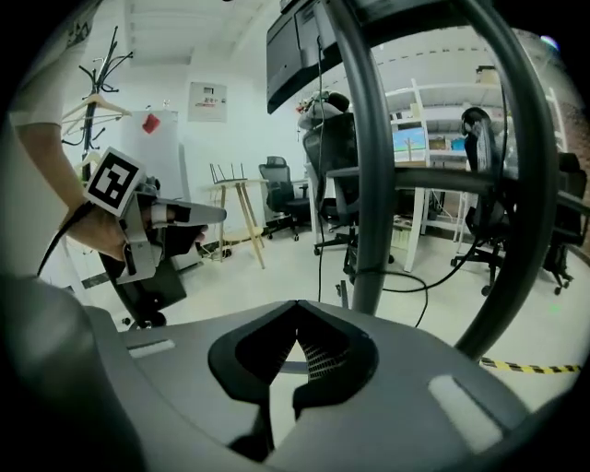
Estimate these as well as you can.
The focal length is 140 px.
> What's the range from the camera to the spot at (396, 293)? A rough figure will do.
26 inches
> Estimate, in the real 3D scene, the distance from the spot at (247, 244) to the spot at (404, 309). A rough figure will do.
66 inches
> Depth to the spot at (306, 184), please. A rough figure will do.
75 inches
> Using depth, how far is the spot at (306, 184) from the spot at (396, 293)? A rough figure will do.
66 inches
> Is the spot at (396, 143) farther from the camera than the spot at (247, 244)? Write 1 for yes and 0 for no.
0
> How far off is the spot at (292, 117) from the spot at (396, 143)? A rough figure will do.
74 inches
